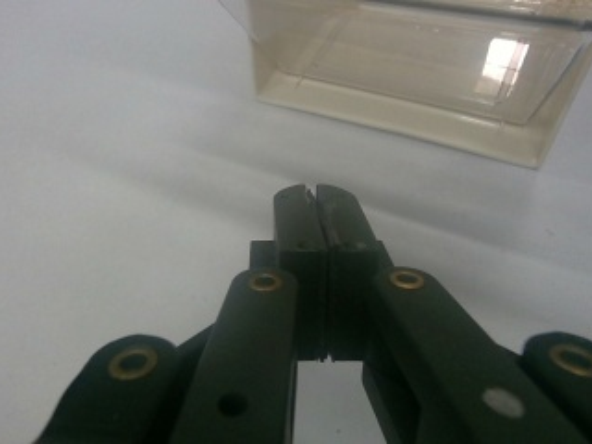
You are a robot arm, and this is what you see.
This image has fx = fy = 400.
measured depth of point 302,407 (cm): 13
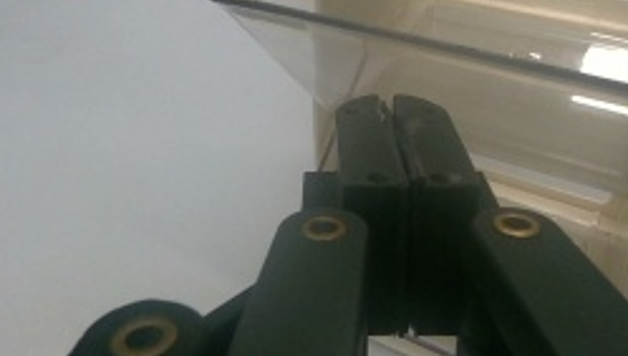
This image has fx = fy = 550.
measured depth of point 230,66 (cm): 45
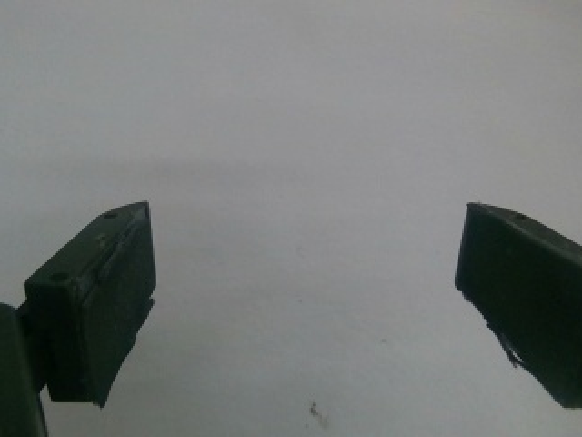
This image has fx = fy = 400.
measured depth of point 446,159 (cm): 22
